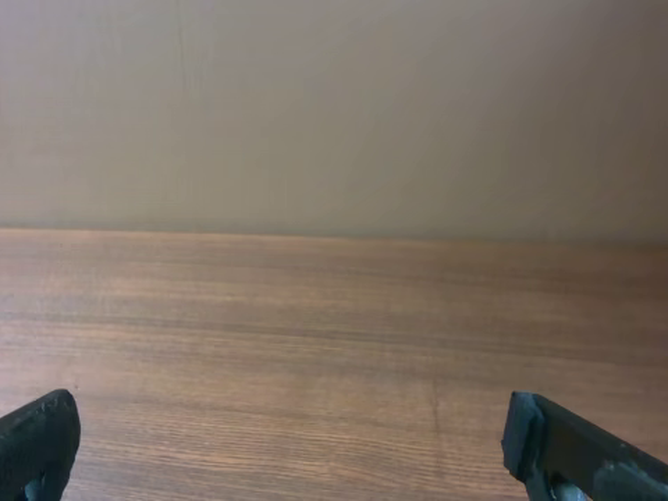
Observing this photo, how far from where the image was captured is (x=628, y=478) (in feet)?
0.219

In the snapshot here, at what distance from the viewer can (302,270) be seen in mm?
538

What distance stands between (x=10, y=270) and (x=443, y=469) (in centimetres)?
53.5

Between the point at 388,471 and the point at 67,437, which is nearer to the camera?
the point at 67,437

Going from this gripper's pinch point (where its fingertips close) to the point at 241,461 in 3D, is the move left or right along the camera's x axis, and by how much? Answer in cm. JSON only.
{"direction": "left", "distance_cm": 5.5}

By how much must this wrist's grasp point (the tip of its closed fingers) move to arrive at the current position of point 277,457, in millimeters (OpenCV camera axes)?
(-31, 105, 207)

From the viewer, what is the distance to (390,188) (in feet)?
1.997

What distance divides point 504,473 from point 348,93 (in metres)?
0.434

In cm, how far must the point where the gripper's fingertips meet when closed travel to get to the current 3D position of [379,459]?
23.8

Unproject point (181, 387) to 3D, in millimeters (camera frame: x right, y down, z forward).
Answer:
(-124, 112, 358)

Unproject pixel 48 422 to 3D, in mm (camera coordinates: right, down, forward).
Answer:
(-53, 32, 79)

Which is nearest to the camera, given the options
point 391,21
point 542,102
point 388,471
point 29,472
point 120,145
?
point 29,472

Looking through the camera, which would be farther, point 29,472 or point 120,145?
point 120,145

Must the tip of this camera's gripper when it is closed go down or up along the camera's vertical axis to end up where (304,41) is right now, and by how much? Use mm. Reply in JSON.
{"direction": "up", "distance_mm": 283}

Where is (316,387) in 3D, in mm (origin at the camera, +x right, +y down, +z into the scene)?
(-15, 110, 364)

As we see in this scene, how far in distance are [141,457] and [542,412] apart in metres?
0.291

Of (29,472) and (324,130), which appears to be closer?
(29,472)

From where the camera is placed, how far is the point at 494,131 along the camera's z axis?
57.1 cm

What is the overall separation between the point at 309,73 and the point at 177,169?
221 millimetres

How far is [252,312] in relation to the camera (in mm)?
459

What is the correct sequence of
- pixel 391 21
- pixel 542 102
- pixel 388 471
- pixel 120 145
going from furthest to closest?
pixel 120 145 → pixel 542 102 → pixel 391 21 → pixel 388 471

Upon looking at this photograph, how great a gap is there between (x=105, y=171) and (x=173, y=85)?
0.536ft

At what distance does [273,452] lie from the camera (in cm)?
30.5

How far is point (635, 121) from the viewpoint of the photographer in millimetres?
560

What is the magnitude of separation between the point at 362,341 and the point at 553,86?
1.249ft

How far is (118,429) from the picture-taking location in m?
0.316

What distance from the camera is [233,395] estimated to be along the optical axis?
13.86 inches
